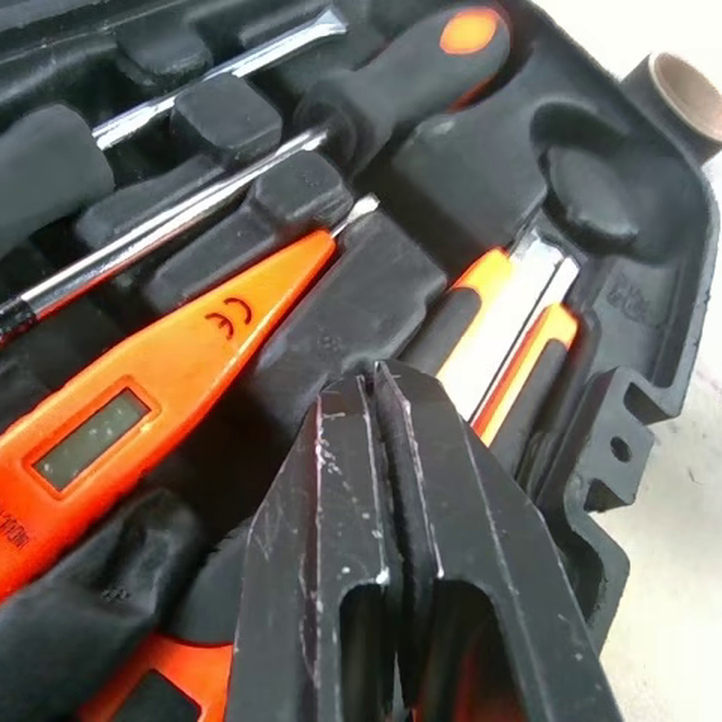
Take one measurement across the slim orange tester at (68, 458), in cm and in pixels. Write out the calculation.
Physical size ≈ 1.7 cm
Edges: (29, 414), (110, 506)
Apparent size = √((110 - 29)² + (506 - 414)²) = 123 px
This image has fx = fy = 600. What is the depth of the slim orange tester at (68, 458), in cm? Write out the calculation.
Distance from the camera = focal length · physical size / apparent size = 600 · 1.7 / 123 = 8.3 cm
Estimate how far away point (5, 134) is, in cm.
9.7
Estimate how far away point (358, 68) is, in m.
0.147
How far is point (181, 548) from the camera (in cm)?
8.3
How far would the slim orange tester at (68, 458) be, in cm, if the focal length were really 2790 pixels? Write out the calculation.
Distance from the camera = focal length · physical size / apparent size = 2790 · 1.7 / 123 = 38.6 cm
